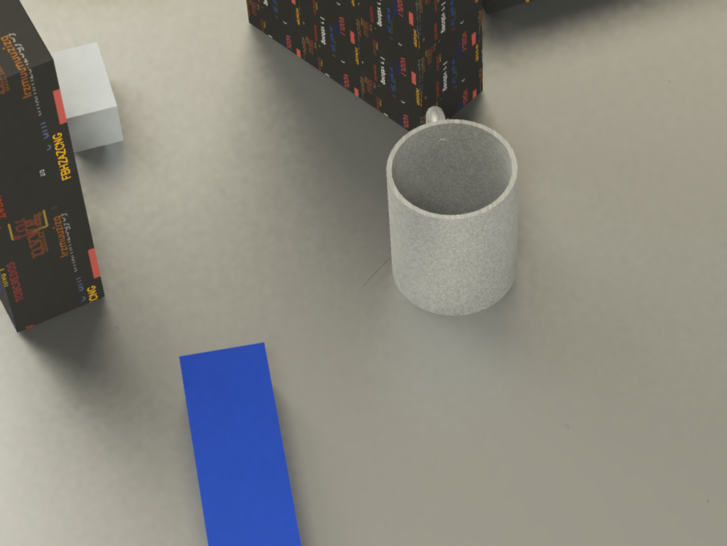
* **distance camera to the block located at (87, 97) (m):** 1.53
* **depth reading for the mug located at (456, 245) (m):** 1.40
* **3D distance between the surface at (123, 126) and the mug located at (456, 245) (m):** 0.28
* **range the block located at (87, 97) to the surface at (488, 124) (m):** 0.26
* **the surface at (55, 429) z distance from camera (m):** 1.41
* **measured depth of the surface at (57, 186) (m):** 1.38
